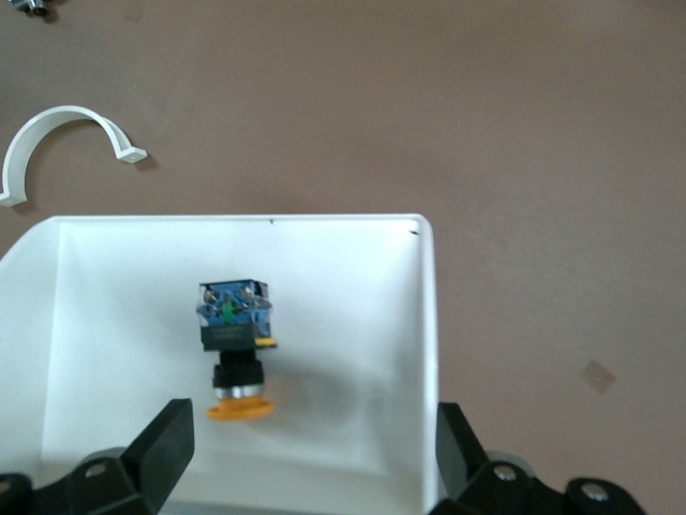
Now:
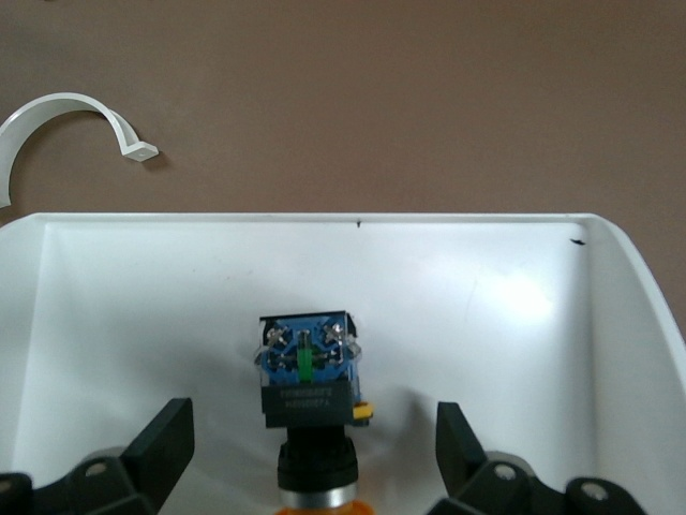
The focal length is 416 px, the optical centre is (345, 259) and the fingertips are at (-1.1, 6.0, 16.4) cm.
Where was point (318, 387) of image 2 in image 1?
[234, 327]
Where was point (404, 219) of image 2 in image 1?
[301, 218]
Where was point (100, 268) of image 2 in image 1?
[101, 256]
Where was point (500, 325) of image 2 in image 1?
[364, 288]
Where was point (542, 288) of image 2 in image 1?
[392, 263]
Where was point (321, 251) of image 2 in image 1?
[247, 240]
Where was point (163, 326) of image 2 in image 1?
[144, 294]
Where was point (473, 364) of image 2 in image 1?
[346, 314]
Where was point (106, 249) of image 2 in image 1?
[104, 242]
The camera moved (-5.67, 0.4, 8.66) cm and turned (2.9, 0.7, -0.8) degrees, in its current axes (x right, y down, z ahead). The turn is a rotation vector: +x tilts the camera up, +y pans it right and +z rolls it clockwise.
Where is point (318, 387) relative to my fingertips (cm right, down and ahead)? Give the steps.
In image 1: (234, 327)
Lens distortion: small
Without the rotation = (234, 327) rotated by (-2.9, -0.7, 0.8) degrees = (226, 347)
Parallax in x = 226 − 318 = -92 px
Pixels from centre = 226 − 345 = -119 px
Depth = (focal length × move right − pixels from centre × move ahead) / parallax = (416 × (-5.67) − (-119) × 8.66) / (-92) = (-2358.72 − (-1030.54)) / (-92) = -1328.18 / (-92) = 14.4 cm
Right of the camera = (x − centre x) × depth / focal length = (318 − 345) × 14.4 / 416 = -0.9 cm
Down from the camera = (y − centre y) × depth / focal length = (387 − 259) × 14.4 / 416 = 4.4 cm
Offset = (right, down, depth) − fingertips = (-0.9, 4.4, 14.4) − (-1.1, 6.0, 16.4) = (0.2, -1.6, -2.0) cm
Between the fingers? maybe
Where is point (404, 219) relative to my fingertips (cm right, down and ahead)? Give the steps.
In image 1: (301, 218)
Lens distortion: small
Without the rotation = (301, 218) rotated by (-2.9, -0.7, 0.8) degrees = (296, 238)
Parallax in x = 296 − 404 = -108 px
Pixels from centre = 296 − 345 = -49 px
Depth = (focal length × move right − pixels from centre × move ahead) / parallax = (416 × (-5.67) − (-49) × 8.66) / (-108) = (-2358.72 − (-424.34)) / (-108) = -1934.38 / (-108) = 17.9 cm
Right of the camera = (x − centre x) × depth / focal length = (404 − 345) × 17.9 / 416 = 2.5 cm
Down from the camera = (y − centre y) × depth / focal length = (219 − 259) × 17.9 / 416 = -1.7 cm
Offset = (right, down, depth) − fingertips = (2.5, -1.7, 17.9) − (-1.1, 6.0, 16.4) = (3.6, -7.7, 1.5) cm
Between the fingers? no
